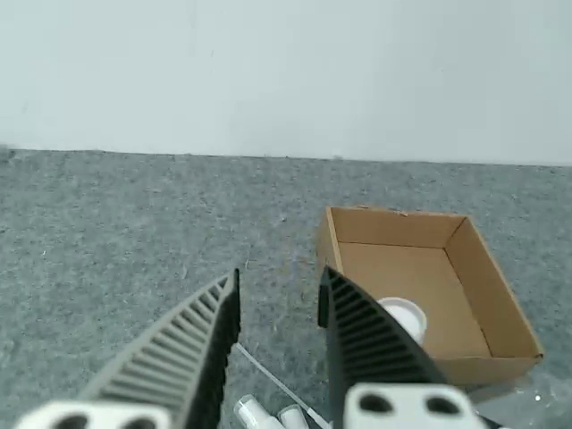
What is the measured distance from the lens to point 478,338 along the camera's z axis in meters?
0.47

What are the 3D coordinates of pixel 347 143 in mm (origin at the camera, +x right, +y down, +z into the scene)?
(98, -120, 648)

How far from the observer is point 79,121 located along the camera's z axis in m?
0.58

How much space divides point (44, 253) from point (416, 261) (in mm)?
459

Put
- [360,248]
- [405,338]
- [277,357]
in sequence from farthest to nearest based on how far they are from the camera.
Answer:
[360,248], [277,357], [405,338]

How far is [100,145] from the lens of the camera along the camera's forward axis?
61.3 centimetres

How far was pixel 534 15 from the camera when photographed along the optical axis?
518 mm

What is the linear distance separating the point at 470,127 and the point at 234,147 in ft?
1.24

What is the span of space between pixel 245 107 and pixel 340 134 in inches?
6.13

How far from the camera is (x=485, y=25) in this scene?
0.52 metres

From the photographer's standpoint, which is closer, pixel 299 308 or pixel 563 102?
pixel 299 308

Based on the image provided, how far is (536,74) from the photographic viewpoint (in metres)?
0.58

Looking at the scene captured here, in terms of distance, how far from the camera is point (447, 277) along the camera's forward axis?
524mm

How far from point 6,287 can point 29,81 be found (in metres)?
0.27

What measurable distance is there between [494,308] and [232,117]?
1.383 feet

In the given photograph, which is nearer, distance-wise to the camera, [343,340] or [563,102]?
[343,340]

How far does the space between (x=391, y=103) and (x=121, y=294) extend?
44.9 centimetres

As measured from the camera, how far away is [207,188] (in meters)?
0.58

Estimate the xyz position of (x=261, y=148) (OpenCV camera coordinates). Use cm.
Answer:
(-4.0, -11.2, 64.6)

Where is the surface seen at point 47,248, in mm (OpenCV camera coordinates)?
(-281, 35, 478)

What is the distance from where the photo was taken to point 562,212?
2.088 ft

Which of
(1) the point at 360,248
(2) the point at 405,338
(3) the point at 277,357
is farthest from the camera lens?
(1) the point at 360,248
